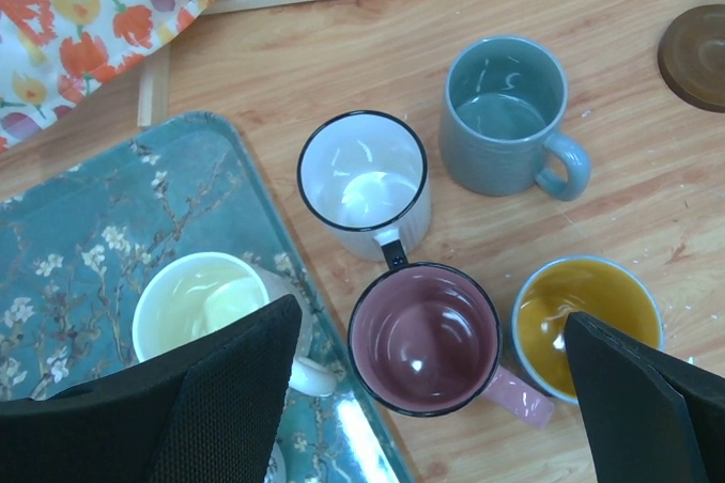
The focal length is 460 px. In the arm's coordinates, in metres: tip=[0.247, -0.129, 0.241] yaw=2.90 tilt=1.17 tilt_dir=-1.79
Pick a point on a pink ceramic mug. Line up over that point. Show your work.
Pink ceramic mug: at (426, 337)
Spot straight below the gripper: (446, 365)
Gap right in the image ≈ -0.017 m
Gap up in the image ≈ 0.022 m
Image right, in the arm's axes = (cos(yaw), sin(yaw)) = (cos(2.90), sin(2.90)) = (-0.971, 0.239)
Image up, in the arm's axes = (-sin(yaw), cos(yaw)) = (-0.239, -0.971)
Move = gap right × image right + gap up × image up = -0.017 × (-0.971, 0.239) + 0.022 × (-0.239, -0.971) = (0.011, -0.025) m
Goal = tip + move = (0.247, -0.129) + (0.011, -0.025) = (0.258, -0.154) m
Distance to move = √(0.011² + (-0.025)²) = 0.027 m
Lined up to begin with (within 0.02 m)? 0.027 ≥ 0.02, so no
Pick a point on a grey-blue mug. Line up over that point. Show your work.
Grey-blue mug: at (503, 109)
Spot straight below the gripper: (446, 365)
Gap right in the image ≈ 0.049 m
Gap up in the image ≈ 0.226 m
Image right, in the arm's axes = (cos(yaw), sin(yaw)) = (cos(2.90), sin(2.90)) = (-0.971, 0.239)
Image up, in the arm's axes = (-sin(yaw), cos(yaw)) = (-0.239, -0.971)
Move = gap right × image right + gap up × image up = 0.049 × (-0.971, 0.239) + 0.226 × (-0.239, -0.971) = (-0.102, -0.208) m
Goal = tip + move = (0.247, -0.129) + (-0.102, -0.208) = (0.145, -0.337) m
Distance to move = √((-0.102)² + (-0.208)²) = 0.232 m
Lined up to begin with (within 0.02 m)? 0.232 ≥ 0.02, so no
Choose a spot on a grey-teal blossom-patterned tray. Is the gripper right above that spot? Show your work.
Grey-teal blossom-patterned tray: at (67, 253)
Spot straight below the gripper: (446, 365)
Gap right in the image ≈ -0.332 m
Gap up in the image ≈ 0.090 m
Image right, in the arm's axes = (cos(yaw), sin(yaw)) = (cos(2.90), sin(2.90)) = (-0.971, 0.239)
Image up, in the arm's axes = (-sin(yaw), cos(yaw)) = (-0.239, -0.971)
Move = gap right × image right + gap up × image up = -0.332 × (-0.971, 0.239) + 0.090 × (-0.239, -0.971) = (0.301, -0.167) m
Goal = tip + move = (0.247, -0.129) + (0.301, -0.167) = (0.548, -0.296) m
Distance to move = √(0.301² + (-0.167)²) = 0.344 m
Lined up (within 0.02 m)? 0.344 ≥ 0.02, so no
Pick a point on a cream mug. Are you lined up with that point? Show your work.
Cream mug: at (201, 307)
Spot straight below the gripper: (446, 365)
Gap right in the image ≈ -0.192 m
Gap up in the image ≈ 0.040 m
Image right, in the arm's axes = (cos(yaw), sin(yaw)) = (cos(2.90), sin(2.90)) = (-0.971, 0.239)
Image up, in the arm's axes = (-sin(yaw), cos(yaw)) = (-0.239, -0.971)
Move = gap right × image right + gap up × image up = -0.192 × (-0.971, 0.239) + 0.040 × (-0.239, -0.971) = (0.177, -0.085) m
Goal = tip + move = (0.247, -0.129) + (0.177, -0.085) = (0.424, -0.214) m
Distance to move = √(0.177² + (-0.085)²) = 0.196 m
Lined up (within 0.02 m)? 0.196 ≥ 0.02, so no
